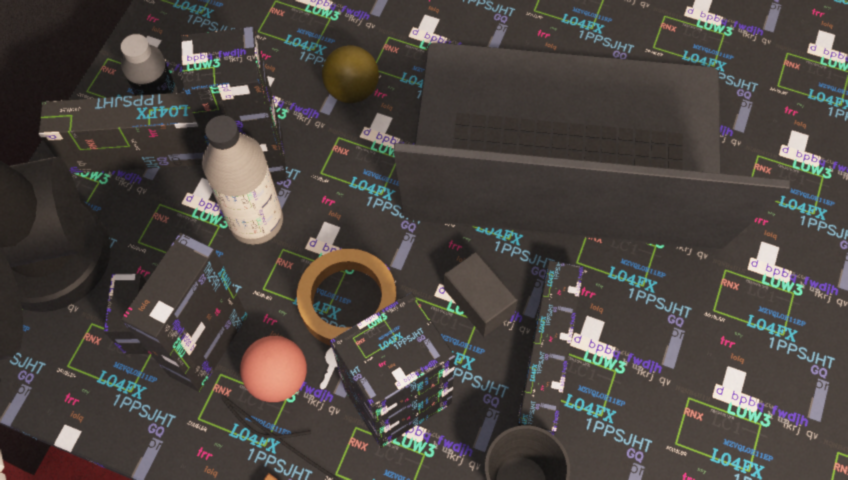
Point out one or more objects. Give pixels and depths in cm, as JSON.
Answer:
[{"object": "bottle", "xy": [145, 67], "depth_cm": 107.7}]

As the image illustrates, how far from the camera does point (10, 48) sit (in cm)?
127.7

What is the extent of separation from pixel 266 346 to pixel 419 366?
0.19 m

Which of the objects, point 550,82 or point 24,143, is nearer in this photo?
point 550,82

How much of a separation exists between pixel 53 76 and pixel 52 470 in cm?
76.7

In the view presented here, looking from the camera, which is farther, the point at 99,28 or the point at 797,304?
the point at 99,28

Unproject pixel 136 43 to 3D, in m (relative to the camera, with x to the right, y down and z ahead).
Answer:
(-0.320, -0.218, 1.067)

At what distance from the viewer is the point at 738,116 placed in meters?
1.14

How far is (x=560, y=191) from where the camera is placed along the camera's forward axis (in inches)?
36.39

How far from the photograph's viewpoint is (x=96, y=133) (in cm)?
103.6

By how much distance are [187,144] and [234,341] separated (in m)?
0.23

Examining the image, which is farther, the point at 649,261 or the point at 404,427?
the point at 649,261

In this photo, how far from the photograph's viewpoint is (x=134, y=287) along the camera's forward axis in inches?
38.26

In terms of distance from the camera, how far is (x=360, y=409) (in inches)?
37.19

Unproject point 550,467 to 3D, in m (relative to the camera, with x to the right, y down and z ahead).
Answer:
(0.123, 0.222, 0.937)

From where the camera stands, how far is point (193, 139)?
1.06 metres

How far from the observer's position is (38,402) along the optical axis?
1.00 meters

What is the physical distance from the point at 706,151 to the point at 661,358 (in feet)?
0.84
